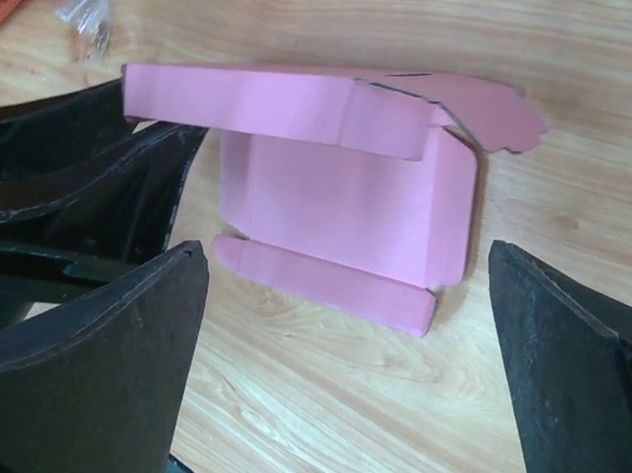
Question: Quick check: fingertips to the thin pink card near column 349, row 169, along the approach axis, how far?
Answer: The forward distance from the fingertips along the tool axis to the thin pink card near column 349, row 169 is 107 mm.

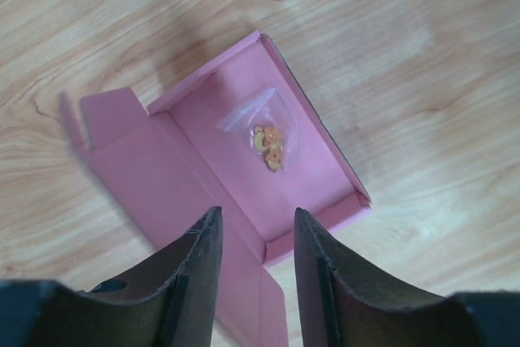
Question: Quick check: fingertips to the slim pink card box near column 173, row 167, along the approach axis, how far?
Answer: The forward distance from the fingertips along the tool axis to the slim pink card box near column 173, row 167 is 49 mm.

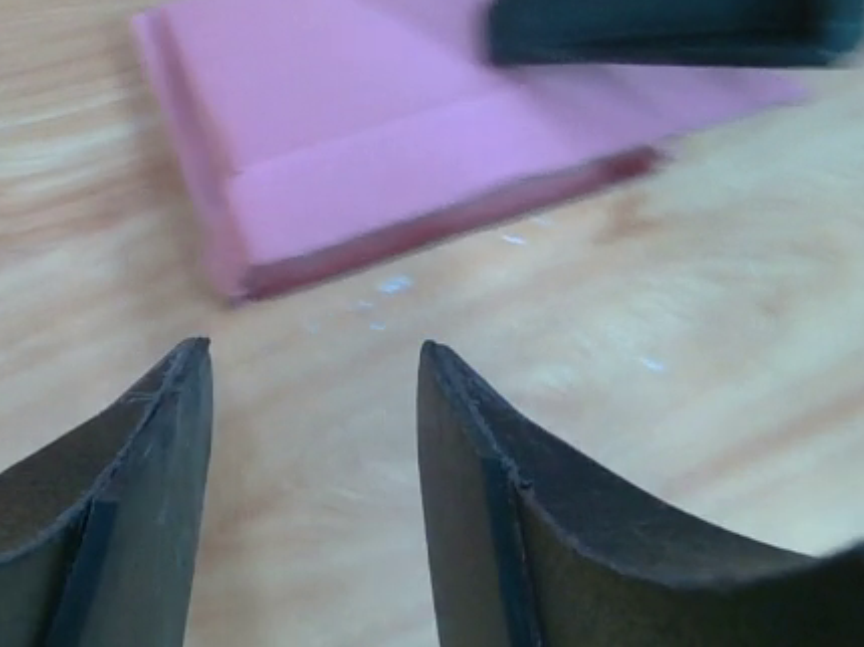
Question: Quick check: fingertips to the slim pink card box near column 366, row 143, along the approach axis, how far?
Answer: The forward distance from the fingertips along the tool axis to the slim pink card box near column 366, row 143 is 60 mm.

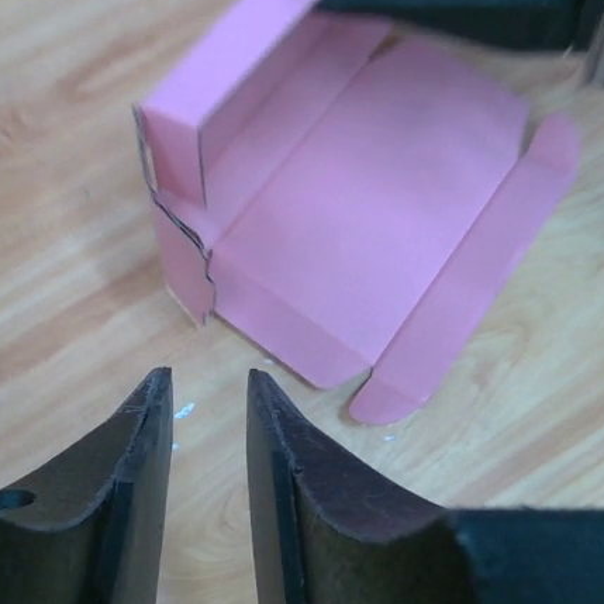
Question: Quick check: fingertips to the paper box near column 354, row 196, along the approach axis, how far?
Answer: The forward distance from the fingertips along the tool axis to the paper box near column 354, row 196 is 121 mm.

